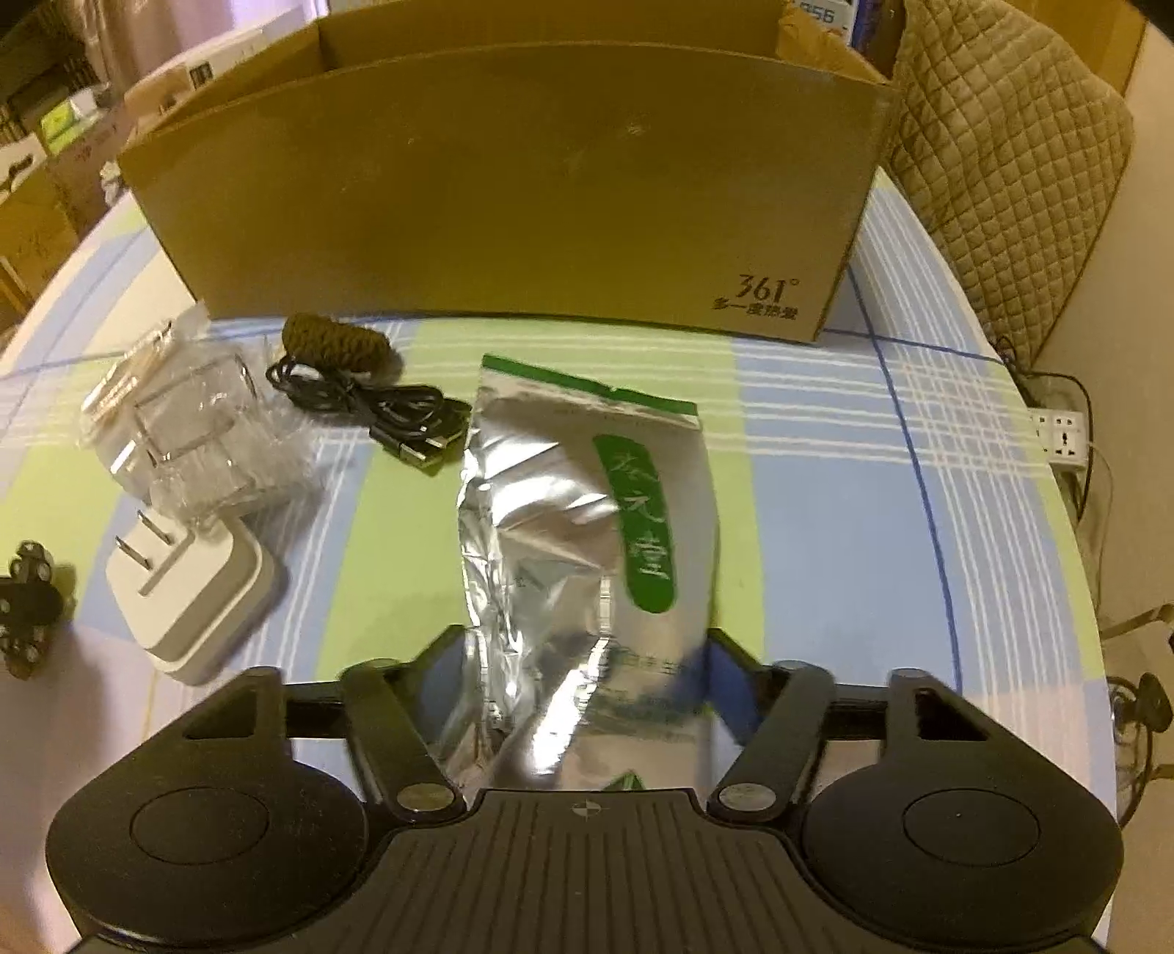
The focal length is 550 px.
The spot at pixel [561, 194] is 0.068m above the table.
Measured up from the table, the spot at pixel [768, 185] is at 0.079m.
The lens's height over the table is 0.167m.
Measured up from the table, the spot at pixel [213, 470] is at 0.036m.
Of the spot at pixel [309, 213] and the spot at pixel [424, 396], the spot at pixel [424, 396] is lower.
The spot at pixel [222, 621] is 0.016m above the table.
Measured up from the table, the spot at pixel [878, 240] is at 0.000m.
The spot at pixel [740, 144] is 0.095m above the table.
